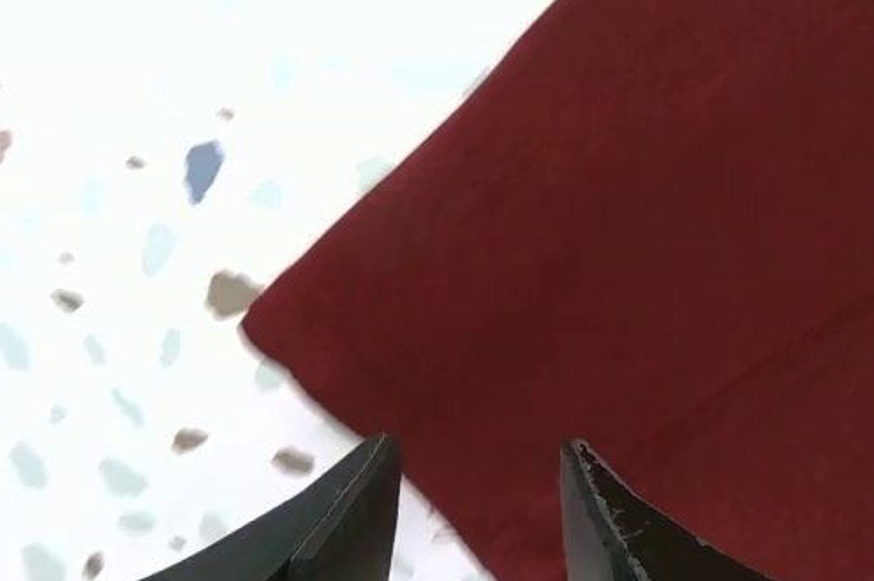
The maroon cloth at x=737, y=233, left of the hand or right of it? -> right
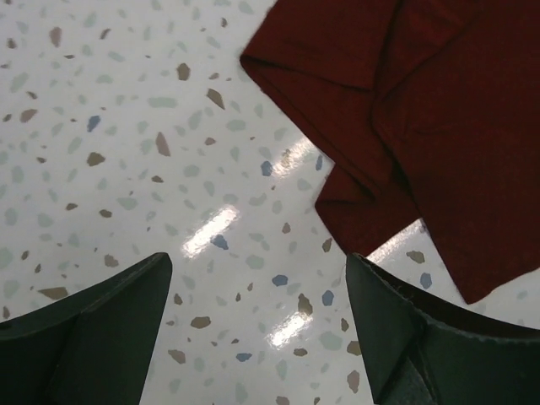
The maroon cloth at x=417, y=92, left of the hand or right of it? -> right
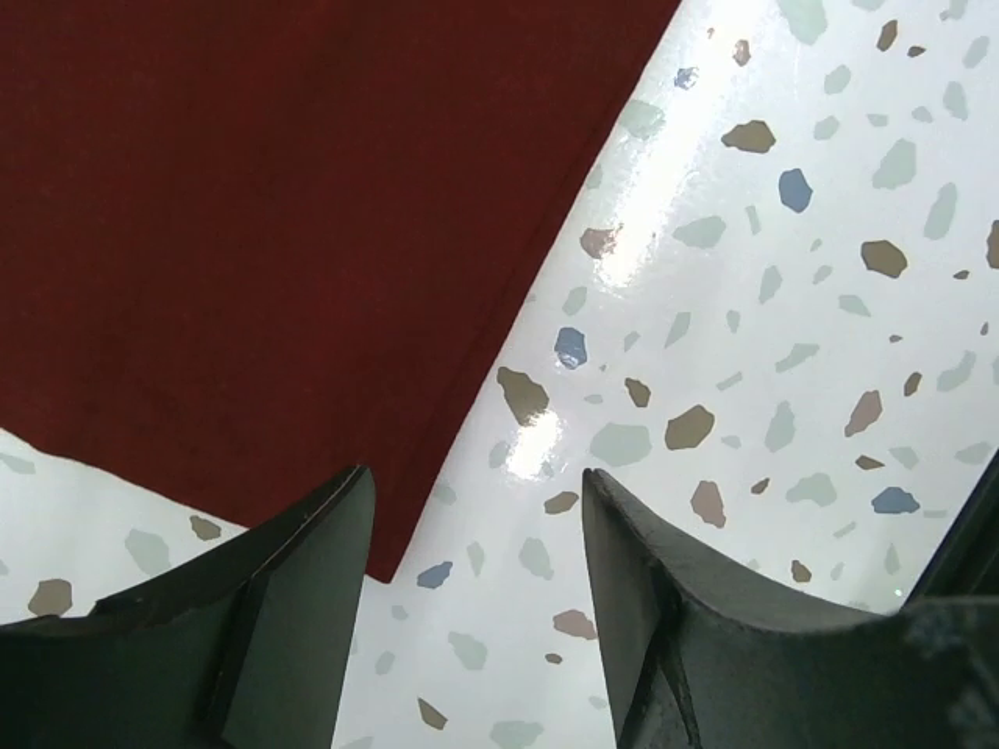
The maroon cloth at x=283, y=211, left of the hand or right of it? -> left
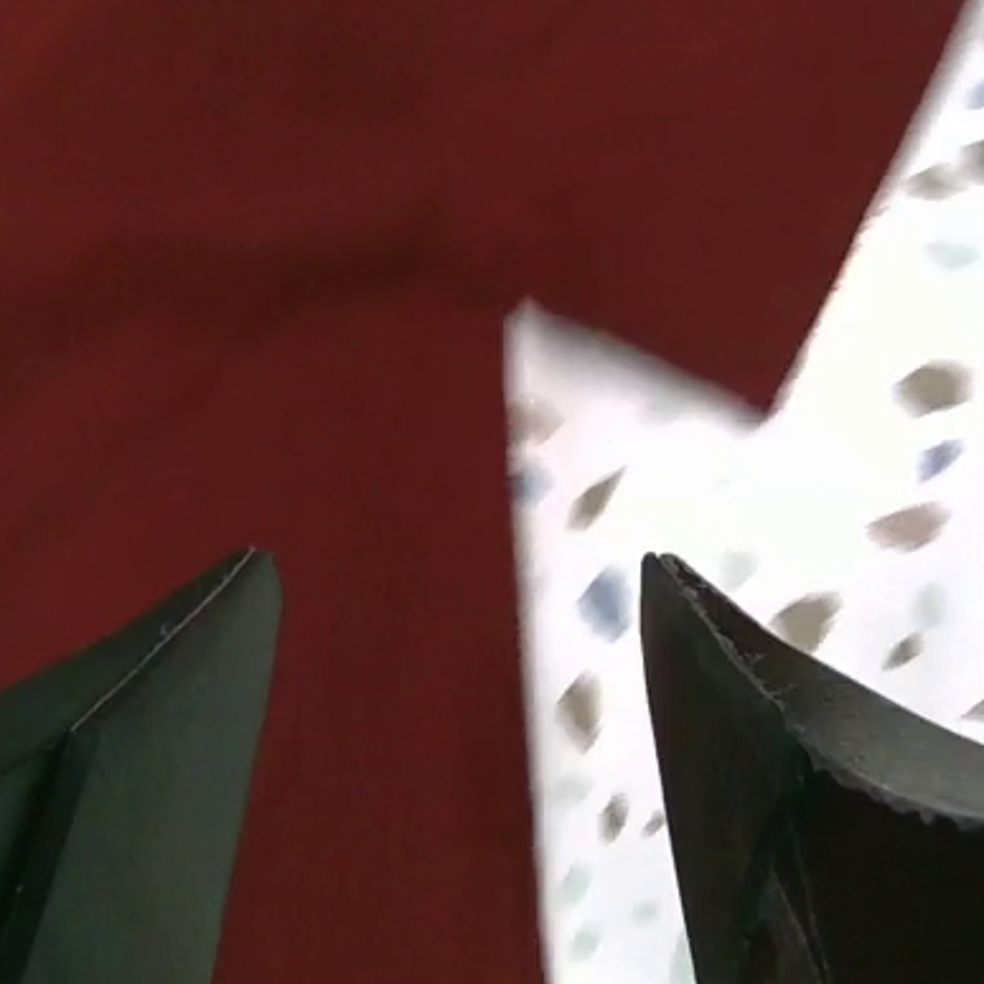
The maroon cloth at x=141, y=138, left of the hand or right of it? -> left
